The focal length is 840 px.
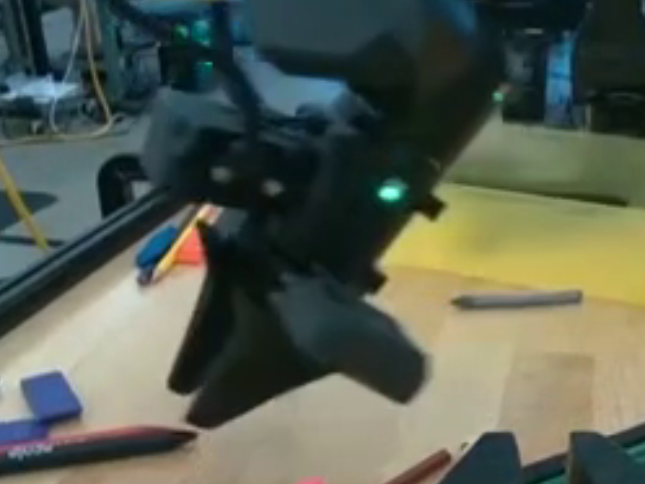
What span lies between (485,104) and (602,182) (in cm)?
39.7

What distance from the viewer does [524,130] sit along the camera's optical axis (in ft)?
2.374

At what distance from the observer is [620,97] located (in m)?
0.708

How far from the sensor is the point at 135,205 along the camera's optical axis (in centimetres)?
71.0

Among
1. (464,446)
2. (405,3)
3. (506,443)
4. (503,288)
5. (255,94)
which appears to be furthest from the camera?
(503,288)

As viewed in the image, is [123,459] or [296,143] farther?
[123,459]

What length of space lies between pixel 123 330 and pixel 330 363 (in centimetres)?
26.4

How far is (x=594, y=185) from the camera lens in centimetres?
70.7

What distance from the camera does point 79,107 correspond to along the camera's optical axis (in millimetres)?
4704

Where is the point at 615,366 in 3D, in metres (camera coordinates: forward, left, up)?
(0.454, -0.166, -0.070)

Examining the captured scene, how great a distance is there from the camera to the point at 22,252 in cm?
309.9

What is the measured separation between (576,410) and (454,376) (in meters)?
0.071

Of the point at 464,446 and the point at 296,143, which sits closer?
the point at 296,143

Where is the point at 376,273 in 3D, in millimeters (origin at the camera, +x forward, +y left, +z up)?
(370, -25, -14)

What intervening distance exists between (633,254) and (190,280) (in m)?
0.299

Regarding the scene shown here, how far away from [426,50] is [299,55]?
1.72 inches

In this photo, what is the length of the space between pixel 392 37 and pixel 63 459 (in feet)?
0.814

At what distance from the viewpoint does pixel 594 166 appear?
70.4 cm

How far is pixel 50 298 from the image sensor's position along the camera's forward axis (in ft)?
1.895

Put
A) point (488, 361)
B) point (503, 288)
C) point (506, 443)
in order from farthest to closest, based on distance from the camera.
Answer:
point (503, 288) → point (488, 361) → point (506, 443)

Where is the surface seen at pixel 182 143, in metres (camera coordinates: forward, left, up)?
(0.321, 0.048, 0.035)

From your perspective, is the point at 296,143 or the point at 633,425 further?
the point at 633,425

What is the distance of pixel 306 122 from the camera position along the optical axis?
0.350 m
